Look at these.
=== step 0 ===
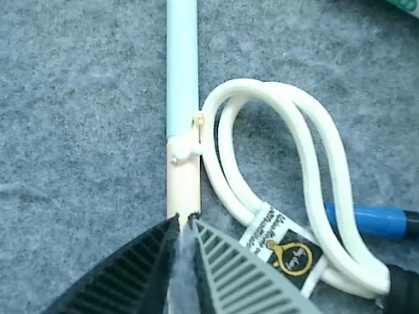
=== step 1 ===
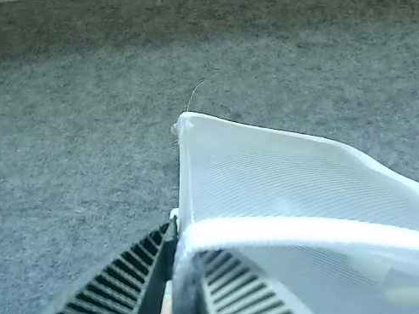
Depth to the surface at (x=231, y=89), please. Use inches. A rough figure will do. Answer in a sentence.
The distance between the lens and the surface at (x=231, y=89) is 14 in.
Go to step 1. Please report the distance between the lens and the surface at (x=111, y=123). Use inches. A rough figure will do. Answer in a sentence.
Along the camera's viewing axis, the surface at (x=111, y=123) is 13 in out.
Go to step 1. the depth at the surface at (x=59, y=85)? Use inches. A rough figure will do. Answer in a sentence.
The camera's distance to the surface at (x=59, y=85) comes out to 15 in.
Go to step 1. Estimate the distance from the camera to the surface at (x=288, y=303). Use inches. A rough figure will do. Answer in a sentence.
The distance from the camera to the surface at (x=288, y=303) is 3 in.
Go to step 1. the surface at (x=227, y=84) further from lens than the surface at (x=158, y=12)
no
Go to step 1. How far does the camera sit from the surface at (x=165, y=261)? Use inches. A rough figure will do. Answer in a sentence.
The camera is separated from the surface at (x=165, y=261) by 5 in.
